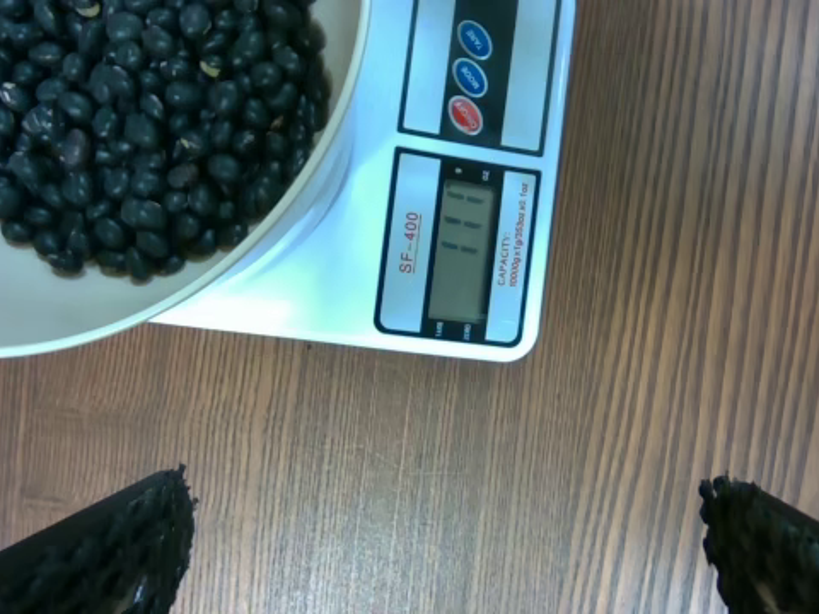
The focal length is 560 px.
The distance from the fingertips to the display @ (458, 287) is 11.7 centimeters.
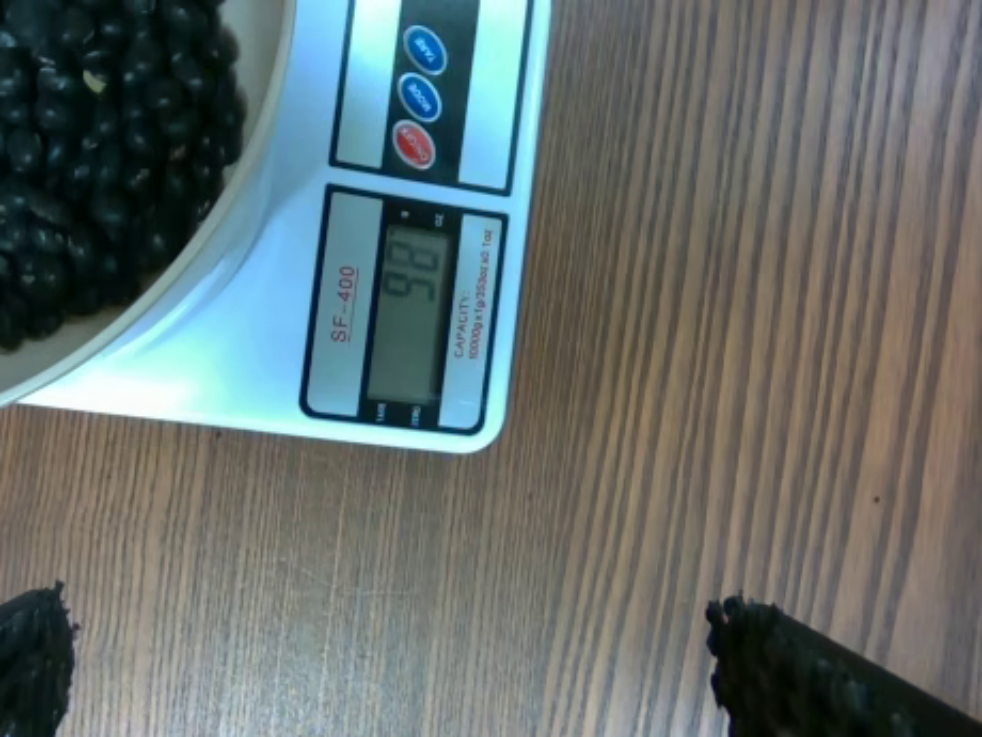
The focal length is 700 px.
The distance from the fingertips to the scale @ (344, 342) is 11.8 centimeters.
